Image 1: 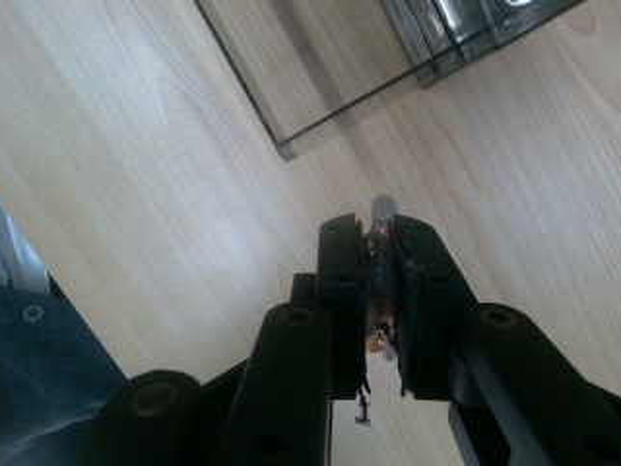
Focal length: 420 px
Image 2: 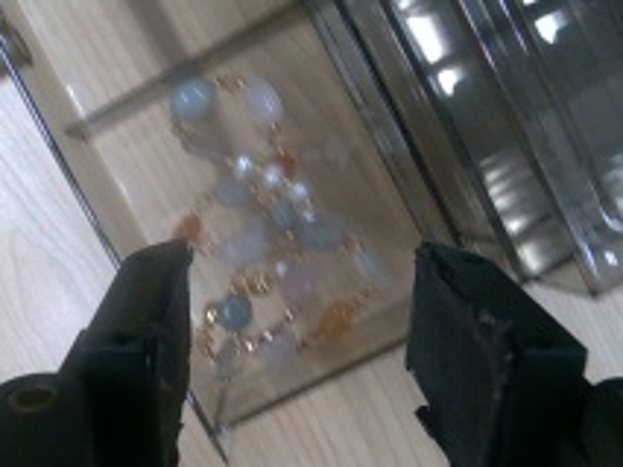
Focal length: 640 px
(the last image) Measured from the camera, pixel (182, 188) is 8.7 inches away.
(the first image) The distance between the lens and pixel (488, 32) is 5.4 inches.
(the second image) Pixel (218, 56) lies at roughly 8.6 inches from the camera.
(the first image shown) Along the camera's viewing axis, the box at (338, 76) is 9.3 inches out.
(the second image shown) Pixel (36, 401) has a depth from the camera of 2.7 inches.
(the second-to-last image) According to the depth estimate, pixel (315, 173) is 9.8 inches from the camera.
